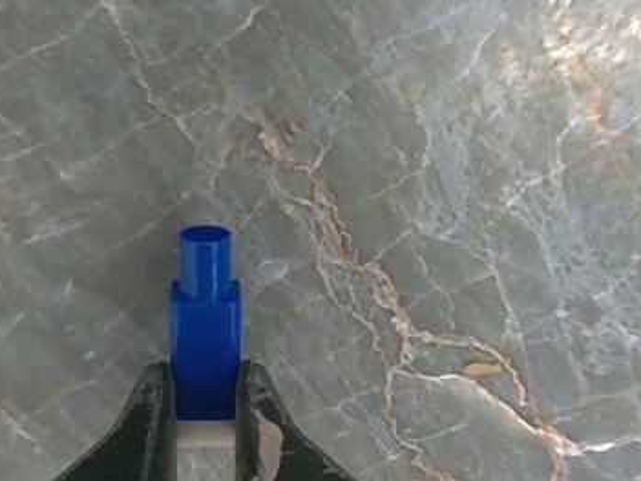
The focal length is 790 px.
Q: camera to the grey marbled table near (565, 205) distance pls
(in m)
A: 0.139 m, roughly.
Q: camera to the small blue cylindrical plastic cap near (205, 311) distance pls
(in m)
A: About 0.134 m.
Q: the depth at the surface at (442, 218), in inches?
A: Roughly 5.5 in.
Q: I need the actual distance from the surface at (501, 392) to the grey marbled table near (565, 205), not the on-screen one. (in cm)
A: ~3.9 cm
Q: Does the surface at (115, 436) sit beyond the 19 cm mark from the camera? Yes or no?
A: No
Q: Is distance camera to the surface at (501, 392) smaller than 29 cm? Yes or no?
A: Yes
